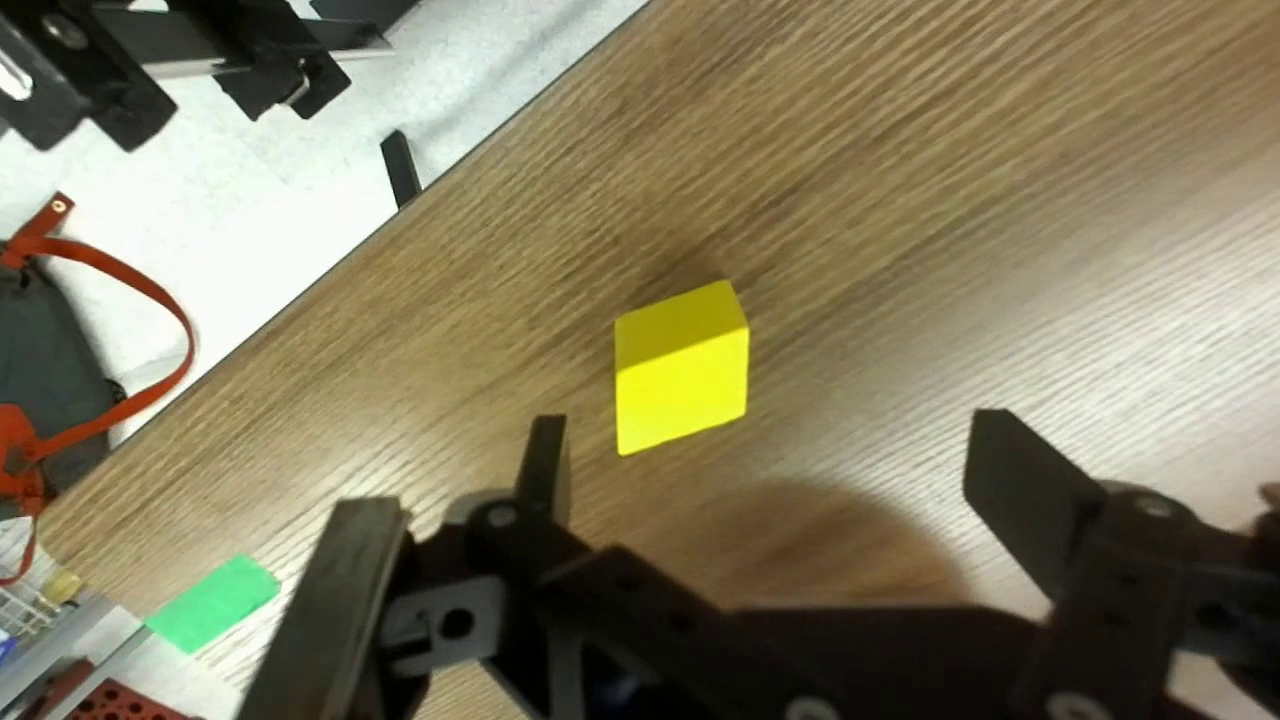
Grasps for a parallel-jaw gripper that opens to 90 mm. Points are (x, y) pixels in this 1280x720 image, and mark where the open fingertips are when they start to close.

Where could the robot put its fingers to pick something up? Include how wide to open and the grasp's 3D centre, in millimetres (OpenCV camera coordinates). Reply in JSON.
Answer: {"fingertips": [[606, 266], [741, 444]], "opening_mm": 78, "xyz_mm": [11, -1, 237]}

